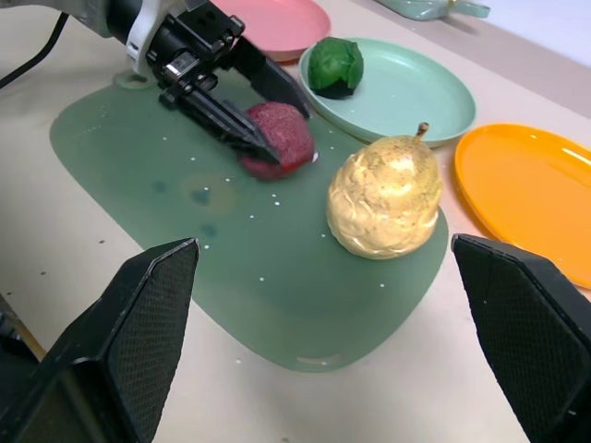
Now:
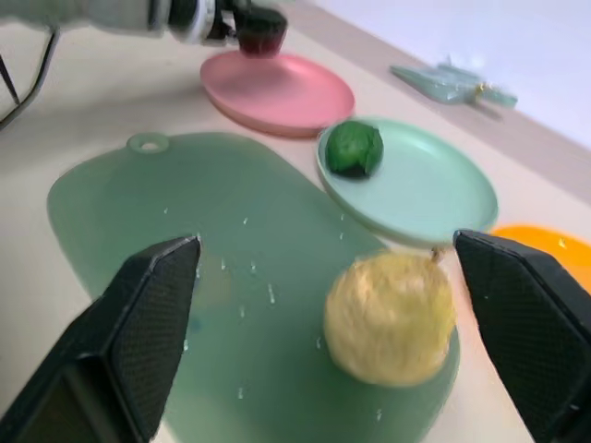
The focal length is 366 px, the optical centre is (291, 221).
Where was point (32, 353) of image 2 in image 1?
[70, 263]
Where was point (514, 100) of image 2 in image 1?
[487, 8]
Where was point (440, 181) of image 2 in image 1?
[420, 91]
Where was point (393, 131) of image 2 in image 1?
[371, 49]
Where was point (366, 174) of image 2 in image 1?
[349, 90]
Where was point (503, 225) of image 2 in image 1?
[481, 125]
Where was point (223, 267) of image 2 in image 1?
[227, 180]
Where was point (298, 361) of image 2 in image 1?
[308, 249]
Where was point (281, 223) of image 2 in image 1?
hidden
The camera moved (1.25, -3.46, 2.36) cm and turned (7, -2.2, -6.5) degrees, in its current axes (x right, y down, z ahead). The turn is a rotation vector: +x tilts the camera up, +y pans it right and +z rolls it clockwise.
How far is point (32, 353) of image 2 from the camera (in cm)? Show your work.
Same point in image 1: (70, 263)
Lens distortion: small
With the camera's turn undone = (70, 263) rotated by (-7, 2.2, 6.5) degrees = (79, 283)
Parallax in y = 283 - 353 = -70 px
Pixels from centre = 283 - 221 = 62 px
Depth = (focal length * move down - pixels from centre * move ahead) / parallax = (366 * (-3.46) - 62 * 2.36) / (-70) = (-1266.36 - 146.32) / (-70) = -1412.68 / (-70) = 20.2 cm
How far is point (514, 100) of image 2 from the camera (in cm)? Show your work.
Same point in image 1: (487, 8)
Lens distortion: small
With the camera's turn undone = (487, 8) rotated by (-7, 2.2, 6.5) degrees = (513, 83)
Parallax in y = 83 - 100 = -17 px
Pixels from centre = 83 - 221 = -138 px
Depth = (focal length * move down - pixels from centre * move ahead) / parallax = (366 * (-3.46) - (-138) * 2.36) / (-17) = (-1266.36 - (-325.68)) / (-17) = -940.68 / (-17) = 55.3 cm
